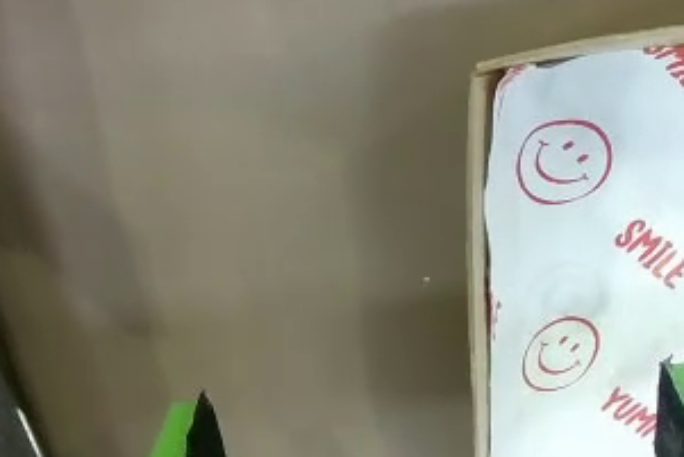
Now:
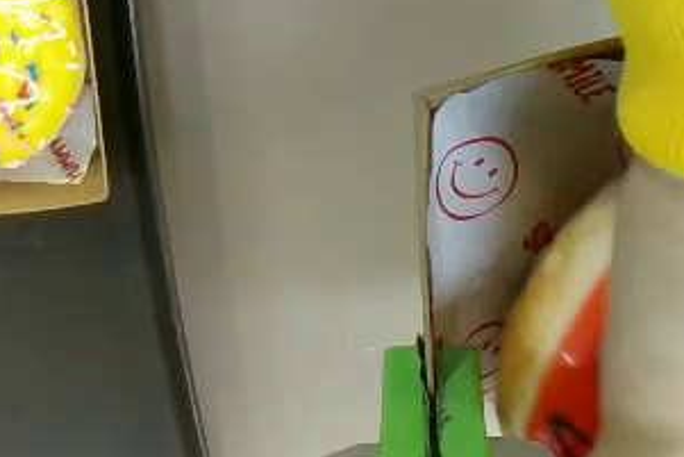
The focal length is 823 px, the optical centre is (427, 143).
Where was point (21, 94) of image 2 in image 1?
out of view
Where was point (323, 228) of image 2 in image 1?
out of view
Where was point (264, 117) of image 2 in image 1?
out of view
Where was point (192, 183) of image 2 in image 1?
out of view
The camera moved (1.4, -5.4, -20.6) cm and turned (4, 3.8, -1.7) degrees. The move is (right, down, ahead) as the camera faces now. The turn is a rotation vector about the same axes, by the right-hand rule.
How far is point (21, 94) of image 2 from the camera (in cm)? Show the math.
In image 1: out of view, so can't triangulate
Depth by eye ≈ 27.8 cm
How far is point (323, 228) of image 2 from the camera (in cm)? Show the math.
In image 1: out of view, so can't triangulate
Depth by eye ≈ 34.7 cm
